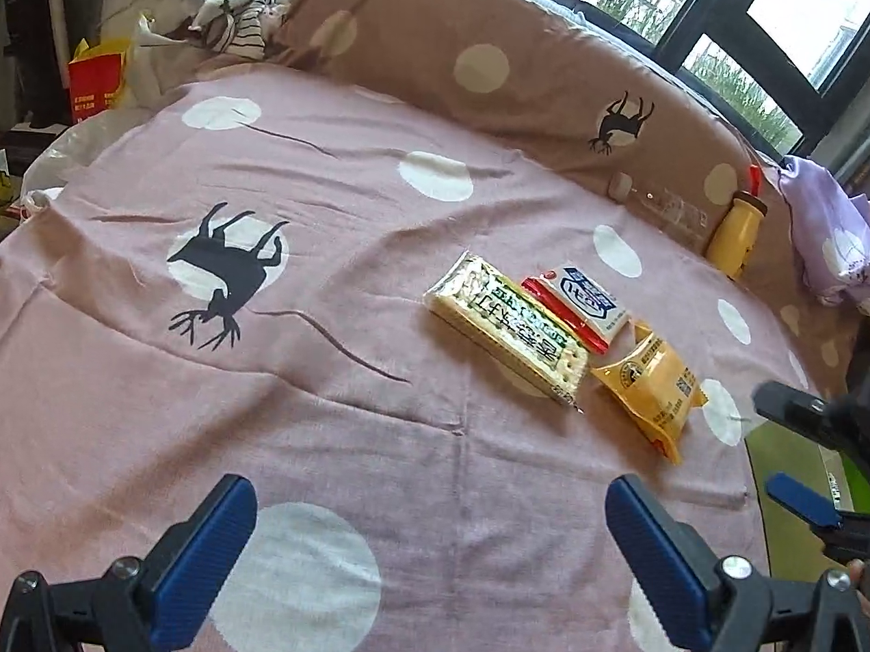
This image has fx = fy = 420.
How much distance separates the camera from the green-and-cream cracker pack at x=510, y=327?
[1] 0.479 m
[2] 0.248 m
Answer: [2]
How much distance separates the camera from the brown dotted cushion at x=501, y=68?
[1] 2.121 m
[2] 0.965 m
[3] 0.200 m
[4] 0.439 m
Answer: [4]
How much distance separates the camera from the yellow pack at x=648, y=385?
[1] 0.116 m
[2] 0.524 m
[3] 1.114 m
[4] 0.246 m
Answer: [4]
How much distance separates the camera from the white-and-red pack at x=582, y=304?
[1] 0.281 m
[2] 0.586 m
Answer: [1]
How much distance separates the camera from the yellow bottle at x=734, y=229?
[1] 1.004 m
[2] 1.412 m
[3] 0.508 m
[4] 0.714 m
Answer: [3]
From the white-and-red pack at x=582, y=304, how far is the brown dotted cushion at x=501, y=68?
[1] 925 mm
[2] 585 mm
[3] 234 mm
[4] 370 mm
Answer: [4]
